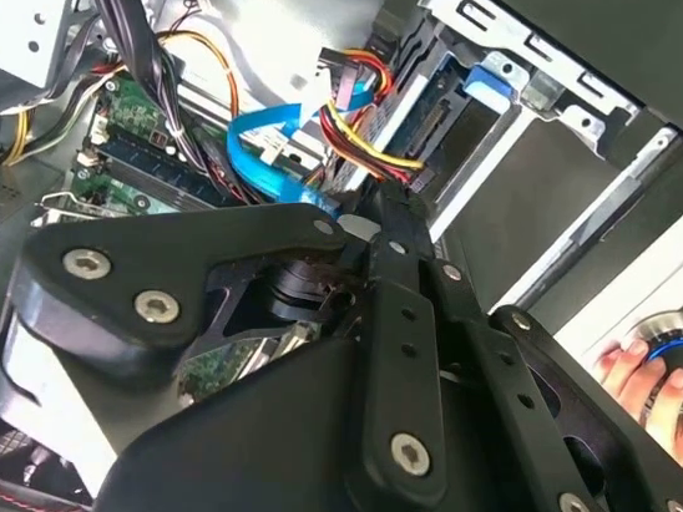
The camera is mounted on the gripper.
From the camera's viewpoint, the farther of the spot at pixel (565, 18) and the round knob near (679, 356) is the round knob near (679, 356).
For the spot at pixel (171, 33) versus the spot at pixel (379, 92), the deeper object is the spot at pixel (171, 33).
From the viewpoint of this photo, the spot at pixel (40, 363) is 6.8 cm away.
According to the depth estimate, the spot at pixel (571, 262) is 18.9 cm from the camera.
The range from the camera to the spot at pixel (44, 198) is 33.9 cm.
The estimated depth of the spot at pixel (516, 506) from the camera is 6.9 cm.
